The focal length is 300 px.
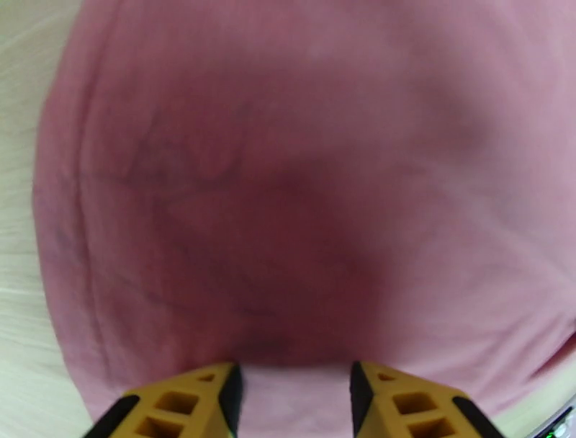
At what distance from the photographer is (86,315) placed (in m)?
0.078

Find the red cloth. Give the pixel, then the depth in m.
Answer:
(288, 217), 0.076 m

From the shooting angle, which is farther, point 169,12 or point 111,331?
point 111,331

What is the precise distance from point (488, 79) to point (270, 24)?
0.222ft

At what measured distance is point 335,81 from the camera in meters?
0.067

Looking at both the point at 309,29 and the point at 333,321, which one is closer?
the point at 309,29

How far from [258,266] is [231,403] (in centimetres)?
4.2

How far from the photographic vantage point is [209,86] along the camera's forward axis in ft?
0.210

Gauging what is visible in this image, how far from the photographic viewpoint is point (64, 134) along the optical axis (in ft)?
0.200

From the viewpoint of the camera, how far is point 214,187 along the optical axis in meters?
0.072

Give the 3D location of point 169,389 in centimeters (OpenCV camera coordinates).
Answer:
(-3.3, 4.4, 6.6)

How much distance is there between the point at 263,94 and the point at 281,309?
0.058 meters

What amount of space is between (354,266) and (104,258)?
0.072 metres

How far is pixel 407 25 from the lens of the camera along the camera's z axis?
6.3 cm

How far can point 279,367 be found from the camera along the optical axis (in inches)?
3.49

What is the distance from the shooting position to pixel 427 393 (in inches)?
2.54

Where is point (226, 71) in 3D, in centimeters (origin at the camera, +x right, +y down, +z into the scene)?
(-1.5, -3.6, 6.3)

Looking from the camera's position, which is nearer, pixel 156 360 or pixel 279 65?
pixel 279 65
